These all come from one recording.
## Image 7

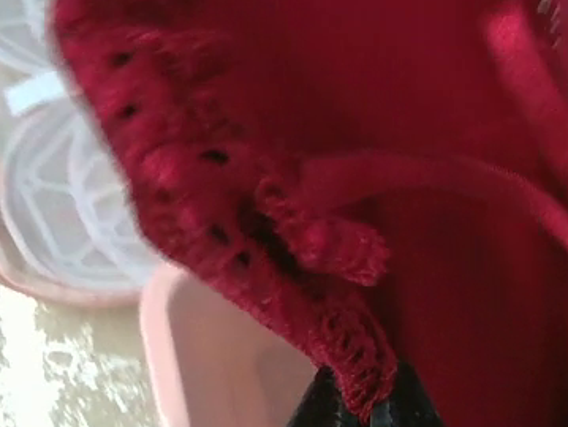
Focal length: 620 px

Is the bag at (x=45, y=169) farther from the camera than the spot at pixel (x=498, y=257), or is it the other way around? The bag at (x=45, y=169).
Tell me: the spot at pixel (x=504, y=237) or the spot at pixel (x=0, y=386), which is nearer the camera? The spot at pixel (x=504, y=237).
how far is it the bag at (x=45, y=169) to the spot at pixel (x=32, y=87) About 56 mm.
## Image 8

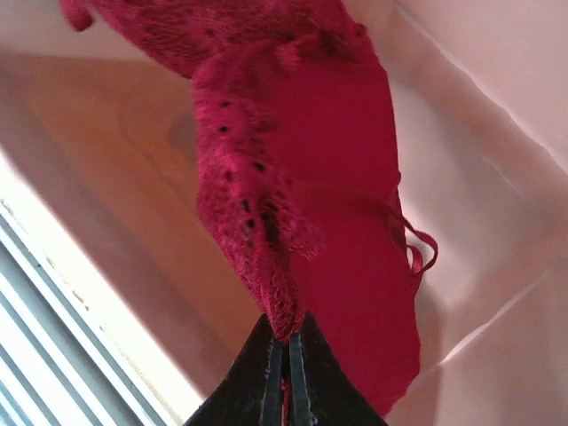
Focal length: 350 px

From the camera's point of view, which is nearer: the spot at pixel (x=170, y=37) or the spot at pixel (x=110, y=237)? The spot at pixel (x=170, y=37).
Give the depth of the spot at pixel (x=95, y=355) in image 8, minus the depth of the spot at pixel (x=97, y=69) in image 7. 203 mm.
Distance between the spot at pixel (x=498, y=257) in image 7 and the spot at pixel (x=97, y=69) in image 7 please About 79 mm.
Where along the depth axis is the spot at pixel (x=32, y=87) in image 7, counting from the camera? About 425 mm.
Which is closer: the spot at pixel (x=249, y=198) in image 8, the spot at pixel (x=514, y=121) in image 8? The spot at pixel (x=249, y=198) in image 8.
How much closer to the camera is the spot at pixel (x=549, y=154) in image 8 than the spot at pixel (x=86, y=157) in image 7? 191 mm.
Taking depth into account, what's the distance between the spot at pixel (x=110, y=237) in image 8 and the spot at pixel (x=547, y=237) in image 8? About 261 mm.
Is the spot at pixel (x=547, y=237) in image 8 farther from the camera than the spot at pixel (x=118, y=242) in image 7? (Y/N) N.
